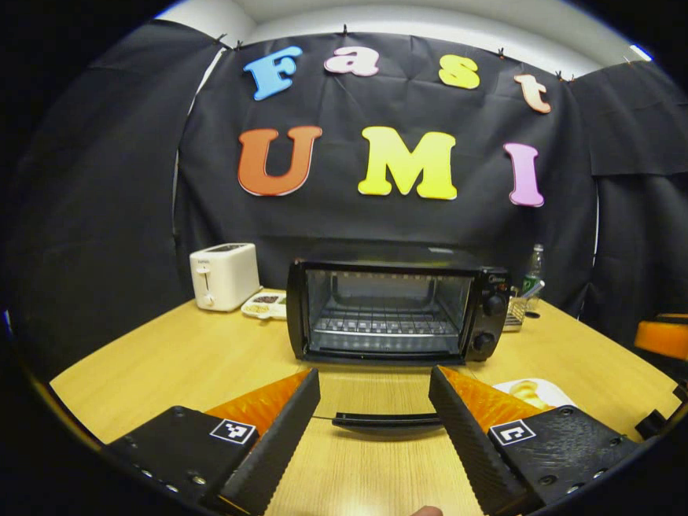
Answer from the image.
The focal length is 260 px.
How far does the toaster oven seen at x=395, y=307 lie from the point of view of this shot?
a) 979 mm
b) 561 mm
b
What's the distance from my viewpoint to the surface at x=312, y=178?
a) 456 mm
b) 244 mm
c) 1590 mm
d) 851 mm
d
Give the depth of the surface at x=215, y=230 relative to the camera.
a) 1842 mm
b) 442 mm
c) 217 mm
d) 903 mm
d
Please tell me the depth of the surface at x=208, y=180 as seen from the camera.
a) 858 mm
b) 392 mm
a
Of the surface at x=315, y=339 and the surface at x=296, y=243, which one is farther from the camera?
a) the surface at x=315, y=339
b) the surface at x=296, y=243
b
Can you see whether the surface at x=299, y=387 or the surface at x=346, y=86 is farther from the camera?
a) the surface at x=346, y=86
b) the surface at x=299, y=387
a
Estimate, in the real 3D scene, the distance from the surface at x=315, y=339 to the toaster oven seen at x=395, y=307.
a) 706 mm
b) 128 mm
c) 400 mm
d) 226 mm
d
